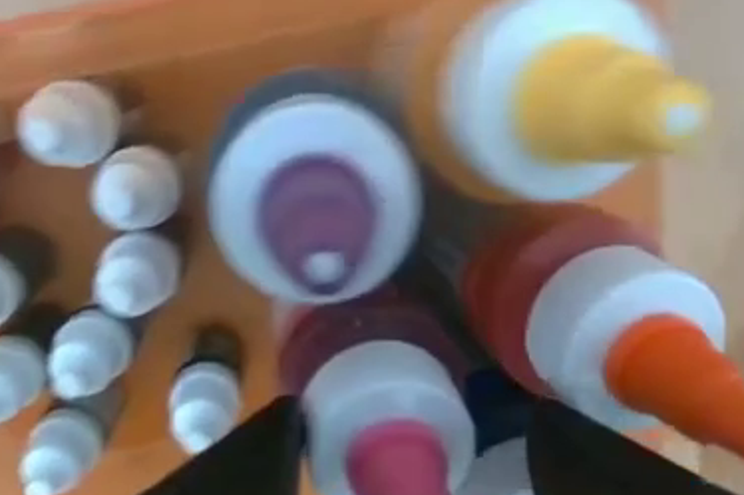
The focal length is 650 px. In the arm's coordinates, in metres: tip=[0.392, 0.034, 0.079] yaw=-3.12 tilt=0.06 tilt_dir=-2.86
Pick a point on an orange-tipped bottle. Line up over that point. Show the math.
Orange-tipped bottle: at (671, 378)
Going straight down, the gripper lands at: (417, 449)
Offset right in the image ≈ 0.030 m
Offset up in the image ≈ 0.021 m
Image right, in the arm's axes = (cos(yaw), sin(yaw)) = (cos(-3.12), sin(-3.12)) = (-1.000, -0.022)
Image up, in the arm's axes = (-sin(yaw), cos(yaw)) = (0.022, -1.000)
Move = offset right · image right + offset up · image up = 0.030 · (-1.000, -0.022) + 0.021 · (0.022, -1.000) = (-0.030, -0.022) m
Target = tip + move = (0.392, 0.034) + (-0.030, -0.022) = (0.362, 0.012) m
Length of the move = √((-0.030)² + (-0.022)²) = 0.037 m
Lined up before moving (within 0.02 m)? 0.037 ≥ 0.02, so no
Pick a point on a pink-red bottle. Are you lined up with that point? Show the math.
Pink-red bottle: at (371, 360)
Going straight down, the gripper lands at: (417, 449)
Offset right in the image ≈ -0.008 m
Offset up in the image ≈ 0.016 m
Image right, in the arm's axes = (cos(yaw), sin(yaw)) = (cos(-3.12), sin(-3.12)) = (-1.000, -0.022)
Image up, in the arm's axes = (-sin(yaw), cos(yaw)) = (0.022, -1.000)
Move = offset right · image right + offset up · image up = -0.008 · (-1.000, -0.022) + 0.016 · (0.022, -1.000) = (0.008, -0.016) m
Target = tip + move = (0.392, 0.034) + (0.008, -0.016) = (0.400, 0.018) m
Length of the move = √(0.008² + (-0.016)²) = 0.018 m
Lined up (within 0.02 m)? 0.018 < 0.02, so yes
